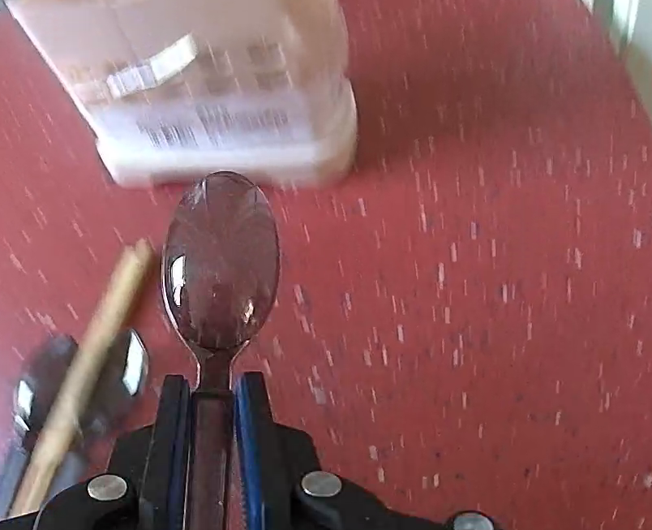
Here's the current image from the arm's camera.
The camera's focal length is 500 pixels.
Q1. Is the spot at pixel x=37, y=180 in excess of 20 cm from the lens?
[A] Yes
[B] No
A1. [A]

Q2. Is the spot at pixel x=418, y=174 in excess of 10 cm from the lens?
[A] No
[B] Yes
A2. [B]

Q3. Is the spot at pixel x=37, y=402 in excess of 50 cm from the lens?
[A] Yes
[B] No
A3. [B]

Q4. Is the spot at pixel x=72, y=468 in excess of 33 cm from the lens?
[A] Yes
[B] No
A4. [B]

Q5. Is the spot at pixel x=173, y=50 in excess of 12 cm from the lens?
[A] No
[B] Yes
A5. [B]

